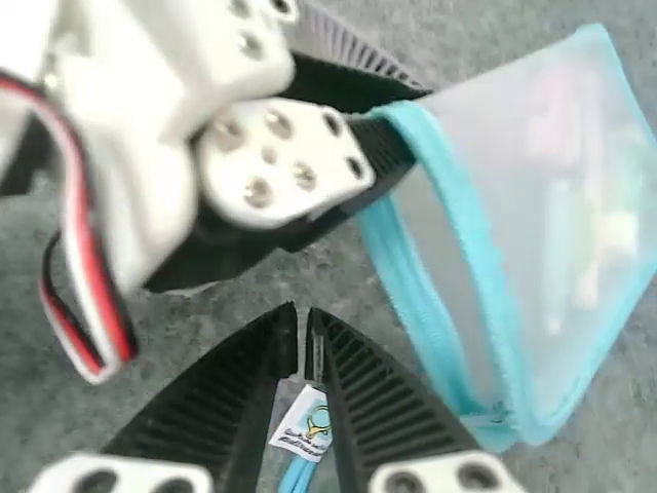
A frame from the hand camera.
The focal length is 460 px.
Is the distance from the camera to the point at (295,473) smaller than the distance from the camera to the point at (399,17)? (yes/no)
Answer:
yes
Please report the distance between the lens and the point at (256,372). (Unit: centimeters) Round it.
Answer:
10
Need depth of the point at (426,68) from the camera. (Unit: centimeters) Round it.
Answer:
24
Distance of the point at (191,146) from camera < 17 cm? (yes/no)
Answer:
yes
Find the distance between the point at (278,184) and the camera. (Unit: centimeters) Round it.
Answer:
8
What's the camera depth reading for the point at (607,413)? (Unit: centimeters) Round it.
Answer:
25
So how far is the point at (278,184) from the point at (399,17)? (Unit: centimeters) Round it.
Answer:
19
